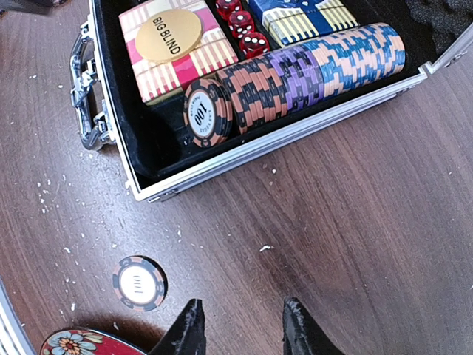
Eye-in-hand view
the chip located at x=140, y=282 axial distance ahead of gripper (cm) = 5
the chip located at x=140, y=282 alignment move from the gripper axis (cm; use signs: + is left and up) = 7, -4
